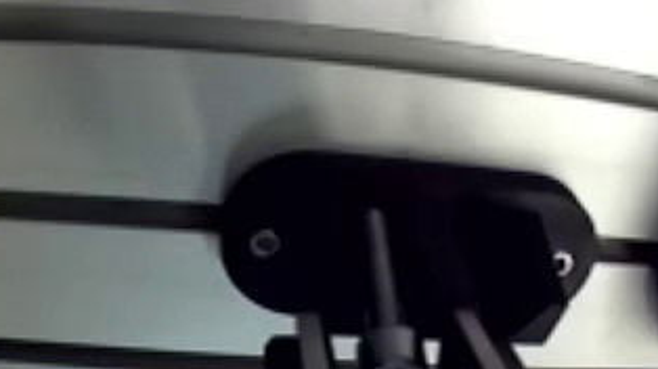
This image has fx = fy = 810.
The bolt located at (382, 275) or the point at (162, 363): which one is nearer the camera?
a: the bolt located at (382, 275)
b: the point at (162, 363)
a: the bolt located at (382, 275)

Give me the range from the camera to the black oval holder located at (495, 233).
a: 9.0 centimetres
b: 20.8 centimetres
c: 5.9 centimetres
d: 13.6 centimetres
b: 20.8 centimetres

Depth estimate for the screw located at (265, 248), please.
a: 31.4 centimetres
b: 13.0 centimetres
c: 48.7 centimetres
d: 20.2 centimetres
d: 20.2 centimetres

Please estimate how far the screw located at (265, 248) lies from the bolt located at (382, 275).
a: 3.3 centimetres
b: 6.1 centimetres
a: 3.3 centimetres

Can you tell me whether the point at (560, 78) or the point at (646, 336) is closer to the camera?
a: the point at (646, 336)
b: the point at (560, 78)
b: the point at (560, 78)

